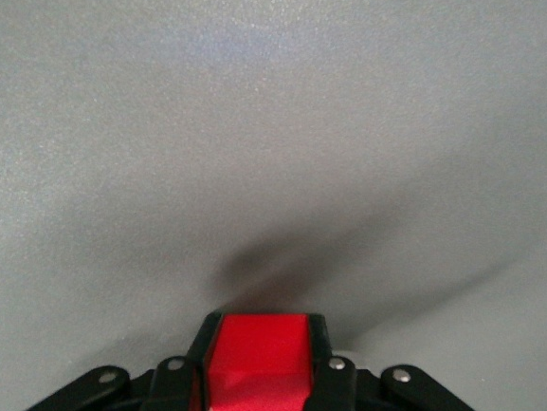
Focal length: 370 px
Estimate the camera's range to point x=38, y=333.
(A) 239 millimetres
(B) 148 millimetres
(B)
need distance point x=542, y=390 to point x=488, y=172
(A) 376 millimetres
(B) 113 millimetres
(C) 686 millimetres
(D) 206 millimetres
(B)
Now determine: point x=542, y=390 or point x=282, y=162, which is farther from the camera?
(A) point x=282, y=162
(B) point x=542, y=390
(B)
